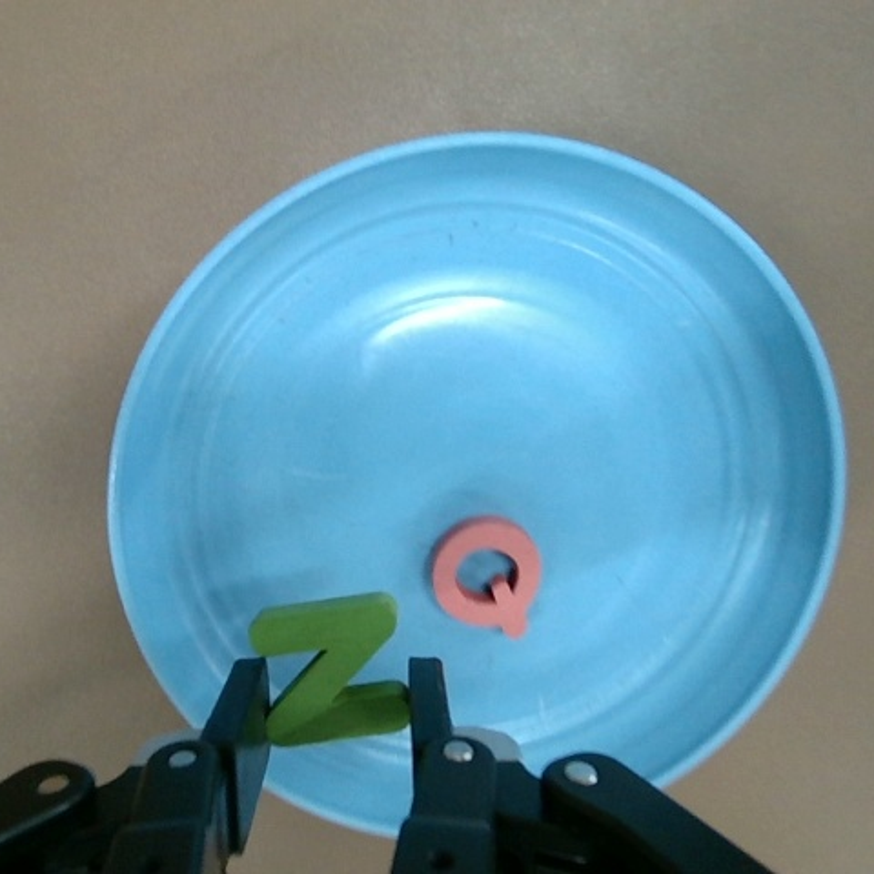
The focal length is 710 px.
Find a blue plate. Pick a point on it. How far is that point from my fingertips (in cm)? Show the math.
Where the fingertips would meet: at (336, 696), depth ≈ 16.4 cm
Blue plate: at (514, 326), depth ≈ 19.9 cm
Ahead = object depth − fingertip depth = 19.9 − 16.4 = 3.5 cm
Right of the fingertips ≈ 4.8 cm
Down from the fingertips ≈ -9.2 cm
Total distance = √(ahead² + right² + down²) = √(3.5² + 4.8² + (-9.2)²) = 11.0 cm
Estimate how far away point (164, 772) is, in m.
0.112
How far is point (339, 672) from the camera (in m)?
0.153
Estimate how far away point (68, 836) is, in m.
0.104
